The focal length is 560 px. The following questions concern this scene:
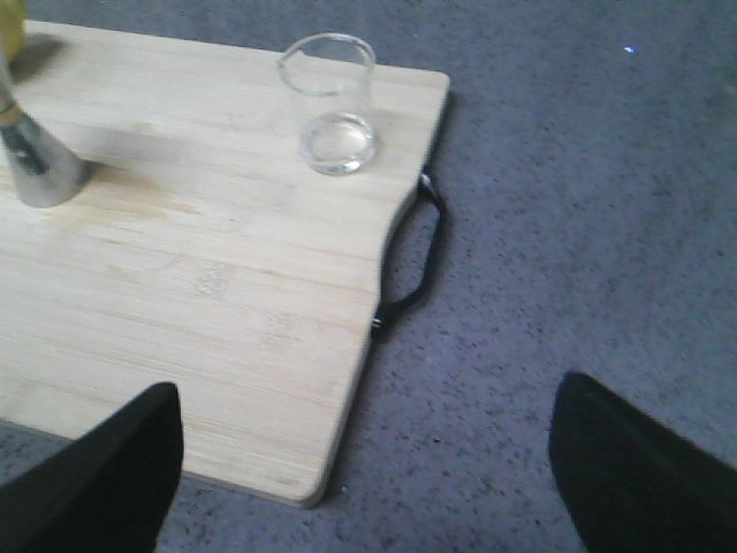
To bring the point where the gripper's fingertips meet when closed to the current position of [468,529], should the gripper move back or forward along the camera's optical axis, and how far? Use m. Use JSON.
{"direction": "forward", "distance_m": 0.112}

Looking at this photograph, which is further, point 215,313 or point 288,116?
point 288,116

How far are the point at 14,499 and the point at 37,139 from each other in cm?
27.8

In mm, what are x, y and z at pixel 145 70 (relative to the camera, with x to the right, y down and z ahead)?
(-155, -132, 388)

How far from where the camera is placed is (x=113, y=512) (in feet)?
0.276

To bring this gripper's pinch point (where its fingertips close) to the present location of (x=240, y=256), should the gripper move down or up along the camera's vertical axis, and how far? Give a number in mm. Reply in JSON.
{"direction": "up", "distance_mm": 36}

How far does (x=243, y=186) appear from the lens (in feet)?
1.052

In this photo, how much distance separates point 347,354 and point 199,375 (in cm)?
6.7

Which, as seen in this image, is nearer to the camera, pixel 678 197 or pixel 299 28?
pixel 678 197

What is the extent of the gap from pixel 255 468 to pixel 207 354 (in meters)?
0.059

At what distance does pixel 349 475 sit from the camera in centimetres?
24.4

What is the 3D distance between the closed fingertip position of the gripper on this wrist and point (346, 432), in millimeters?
145

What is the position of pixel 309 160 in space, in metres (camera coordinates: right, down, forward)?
(-0.036, -0.059, 0.318)

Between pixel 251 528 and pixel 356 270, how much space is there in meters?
0.124

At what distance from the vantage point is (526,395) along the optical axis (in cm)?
26.0

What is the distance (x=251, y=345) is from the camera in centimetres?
26.2

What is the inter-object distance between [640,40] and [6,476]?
0.463 metres

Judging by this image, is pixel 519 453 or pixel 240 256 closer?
pixel 519 453

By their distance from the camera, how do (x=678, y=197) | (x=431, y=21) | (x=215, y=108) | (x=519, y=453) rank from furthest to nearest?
(x=431, y=21) > (x=215, y=108) > (x=678, y=197) > (x=519, y=453)

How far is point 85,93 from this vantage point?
0.377 meters

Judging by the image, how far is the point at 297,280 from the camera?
0.924ft

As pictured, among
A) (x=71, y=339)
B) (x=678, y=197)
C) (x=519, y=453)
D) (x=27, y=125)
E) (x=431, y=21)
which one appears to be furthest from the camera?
(x=431, y=21)

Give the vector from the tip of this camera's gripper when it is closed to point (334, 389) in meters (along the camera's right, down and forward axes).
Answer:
(-0.018, 0.023, 0.130)

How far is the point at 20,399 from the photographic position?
253 millimetres

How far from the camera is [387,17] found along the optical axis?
1.451 feet

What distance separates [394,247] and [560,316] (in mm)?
94

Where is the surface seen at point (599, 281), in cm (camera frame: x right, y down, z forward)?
(11.7, 0.9, 29.4)
